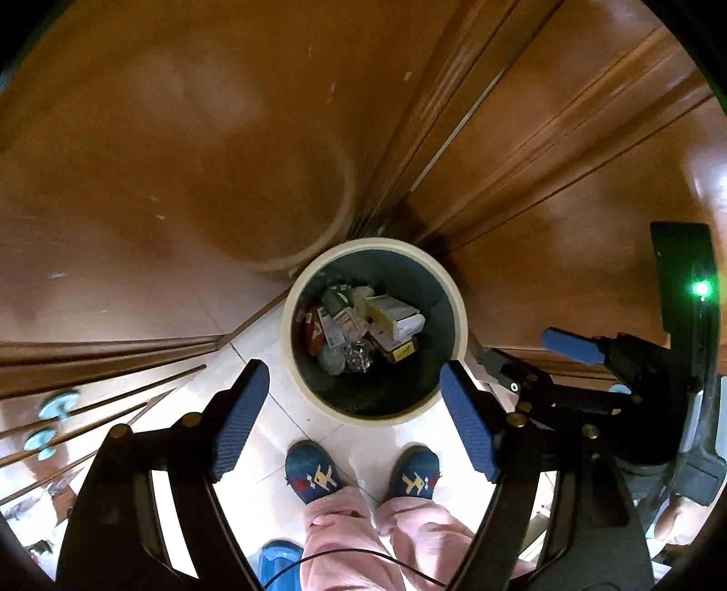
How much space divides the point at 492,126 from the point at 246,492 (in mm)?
747

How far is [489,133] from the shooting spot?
0.646 ft

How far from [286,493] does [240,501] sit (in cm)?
11.8

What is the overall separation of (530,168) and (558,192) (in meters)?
0.03

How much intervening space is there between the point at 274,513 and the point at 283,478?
0.366 ft

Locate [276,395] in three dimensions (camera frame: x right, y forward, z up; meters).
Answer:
(-0.156, 0.509, -0.206)

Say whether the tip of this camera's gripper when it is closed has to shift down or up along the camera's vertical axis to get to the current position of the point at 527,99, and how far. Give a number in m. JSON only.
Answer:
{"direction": "up", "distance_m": 0.176}

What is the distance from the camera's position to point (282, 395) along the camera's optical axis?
51.0 cm

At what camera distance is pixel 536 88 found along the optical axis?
130mm

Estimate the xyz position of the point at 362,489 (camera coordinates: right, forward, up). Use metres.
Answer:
(0.013, 0.498, -0.432)

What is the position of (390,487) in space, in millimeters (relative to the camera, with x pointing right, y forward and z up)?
(74, 495, -423)

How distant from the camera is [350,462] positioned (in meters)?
0.51

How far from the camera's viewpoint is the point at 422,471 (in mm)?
466

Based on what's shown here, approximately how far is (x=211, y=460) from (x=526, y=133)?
270 mm

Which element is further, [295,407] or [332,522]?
[295,407]

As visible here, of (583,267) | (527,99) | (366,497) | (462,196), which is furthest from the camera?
(366,497)

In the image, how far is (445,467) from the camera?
52.8 cm

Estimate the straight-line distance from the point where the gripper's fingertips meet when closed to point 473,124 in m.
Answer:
0.22

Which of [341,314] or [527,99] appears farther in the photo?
[341,314]

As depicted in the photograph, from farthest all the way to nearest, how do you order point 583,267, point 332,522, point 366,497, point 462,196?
point 366,497 → point 332,522 → point 462,196 → point 583,267

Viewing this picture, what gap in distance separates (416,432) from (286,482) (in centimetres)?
30.4

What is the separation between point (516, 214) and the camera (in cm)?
23.8

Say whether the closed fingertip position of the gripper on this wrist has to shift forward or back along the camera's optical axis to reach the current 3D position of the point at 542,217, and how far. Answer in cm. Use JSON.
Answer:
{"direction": "forward", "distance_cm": 8.0}

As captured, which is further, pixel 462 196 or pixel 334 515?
pixel 334 515

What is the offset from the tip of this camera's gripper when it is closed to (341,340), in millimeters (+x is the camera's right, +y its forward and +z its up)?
(-24, 328, -48)

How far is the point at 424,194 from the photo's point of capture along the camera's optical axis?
1.103 ft

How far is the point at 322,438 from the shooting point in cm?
51.0
